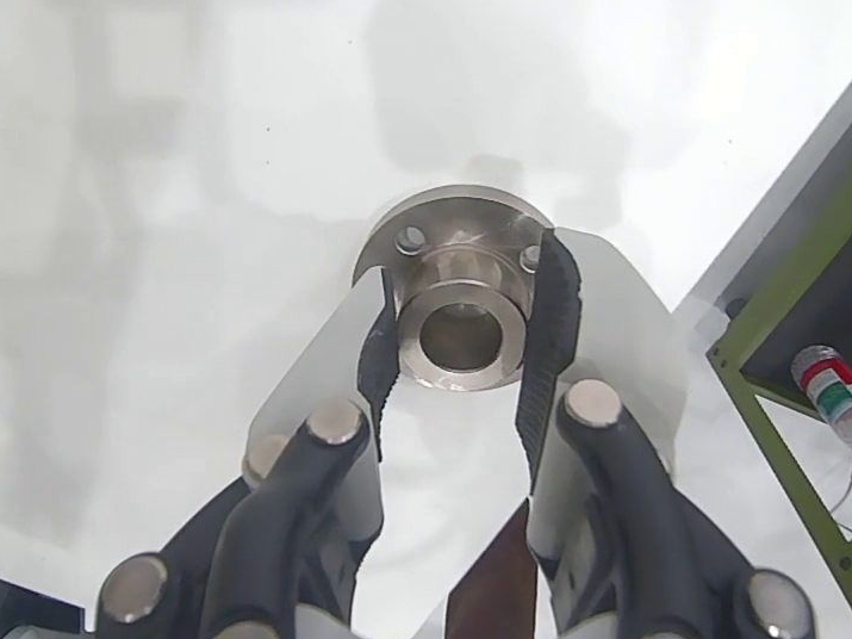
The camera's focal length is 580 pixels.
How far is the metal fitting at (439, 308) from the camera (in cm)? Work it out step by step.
Actual size ≈ 4.5 cm
Edges: (426, 384), (462, 187)
Apparent size = √((462 - 426)² + (384 - 187)²) = 200 px
Distance = focal length · actual size / apparent size = 580 · 4.5 / 200 = 13.1 cm
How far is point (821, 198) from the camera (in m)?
0.747
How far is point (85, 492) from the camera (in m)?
0.190
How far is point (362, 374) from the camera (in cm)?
9.9
